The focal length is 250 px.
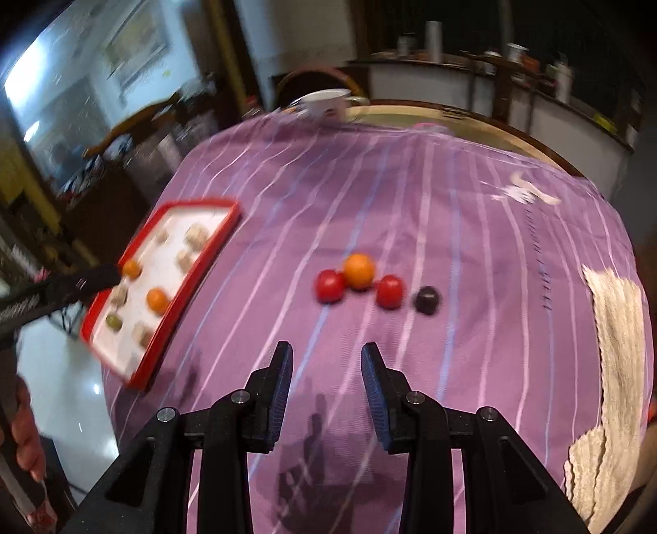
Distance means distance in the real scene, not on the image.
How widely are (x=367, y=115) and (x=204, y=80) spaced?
1.282 m

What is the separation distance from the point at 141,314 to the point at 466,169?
57.6cm

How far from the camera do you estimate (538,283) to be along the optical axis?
218 millimetres

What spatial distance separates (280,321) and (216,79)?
1.694m

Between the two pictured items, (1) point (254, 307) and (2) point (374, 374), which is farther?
(1) point (254, 307)

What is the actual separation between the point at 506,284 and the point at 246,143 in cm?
53.9

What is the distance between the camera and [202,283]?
302mm

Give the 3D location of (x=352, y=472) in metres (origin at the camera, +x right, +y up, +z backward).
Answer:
(0.022, -0.151, -0.158)

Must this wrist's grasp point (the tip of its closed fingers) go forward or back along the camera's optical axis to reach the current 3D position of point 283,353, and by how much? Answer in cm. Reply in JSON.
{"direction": "back", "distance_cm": 2.1}

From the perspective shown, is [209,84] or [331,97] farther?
[209,84]

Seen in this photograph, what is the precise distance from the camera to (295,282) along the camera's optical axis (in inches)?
11.02

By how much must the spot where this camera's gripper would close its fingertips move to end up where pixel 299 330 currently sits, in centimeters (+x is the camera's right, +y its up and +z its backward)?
(-2.6, -1.1, -11.6)

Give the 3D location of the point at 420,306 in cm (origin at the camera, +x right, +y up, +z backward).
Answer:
(9.1, -2.2, -22.8)

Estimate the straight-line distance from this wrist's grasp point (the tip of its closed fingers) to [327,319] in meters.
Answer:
0.118

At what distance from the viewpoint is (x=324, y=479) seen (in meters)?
0.158

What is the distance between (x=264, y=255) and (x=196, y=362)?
0.153m

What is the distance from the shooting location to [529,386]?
166 millimetres

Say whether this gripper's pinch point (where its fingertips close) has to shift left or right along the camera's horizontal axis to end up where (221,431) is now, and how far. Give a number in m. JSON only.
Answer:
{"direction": "left", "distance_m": 0.031}

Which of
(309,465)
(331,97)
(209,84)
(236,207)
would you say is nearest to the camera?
(309,465)

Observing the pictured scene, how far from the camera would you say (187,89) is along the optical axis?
99.7 cm

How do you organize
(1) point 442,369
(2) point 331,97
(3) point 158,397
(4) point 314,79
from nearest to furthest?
(1) point 442,369, (3) point 158,397, (2) point 331,97, (4) point 314,79

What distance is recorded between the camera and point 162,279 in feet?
1.056

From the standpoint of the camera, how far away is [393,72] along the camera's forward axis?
1099mm

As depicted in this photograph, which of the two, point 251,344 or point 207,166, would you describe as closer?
point 251,344

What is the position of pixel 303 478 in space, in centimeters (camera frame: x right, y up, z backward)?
(-1.8, -16.1, -16.1)

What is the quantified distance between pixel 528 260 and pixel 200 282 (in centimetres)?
42.0

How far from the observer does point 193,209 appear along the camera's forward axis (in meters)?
0.399
